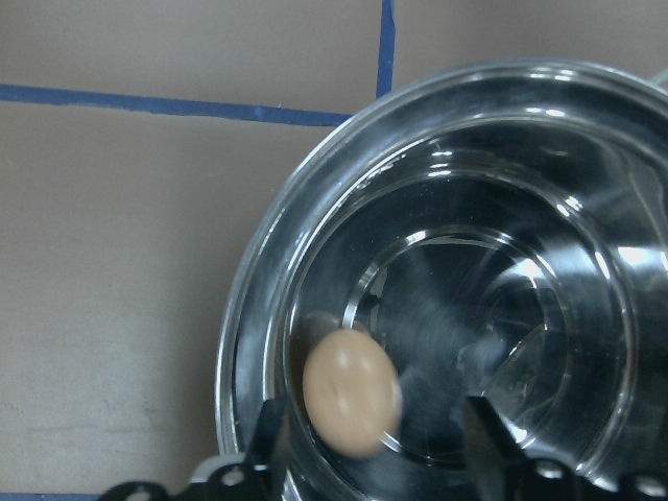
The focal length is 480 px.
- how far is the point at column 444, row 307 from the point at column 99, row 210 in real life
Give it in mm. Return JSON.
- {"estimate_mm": 222}
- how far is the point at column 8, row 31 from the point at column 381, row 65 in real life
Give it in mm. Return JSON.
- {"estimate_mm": 244}
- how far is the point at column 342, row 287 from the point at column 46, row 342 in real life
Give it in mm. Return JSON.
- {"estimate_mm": 188}
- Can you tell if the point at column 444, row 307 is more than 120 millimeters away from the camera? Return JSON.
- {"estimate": true}
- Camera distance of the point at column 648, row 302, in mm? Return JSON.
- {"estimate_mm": 256}
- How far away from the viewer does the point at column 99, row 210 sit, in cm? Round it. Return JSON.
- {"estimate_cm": 31}
